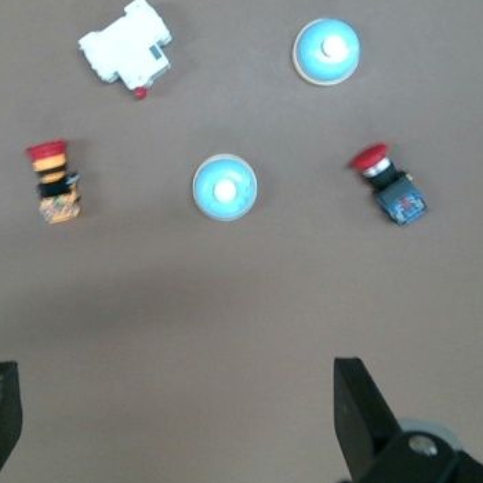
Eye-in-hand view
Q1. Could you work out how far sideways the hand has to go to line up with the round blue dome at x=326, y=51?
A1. Right: 121mm.

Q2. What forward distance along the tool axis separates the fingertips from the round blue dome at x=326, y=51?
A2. 351mm.

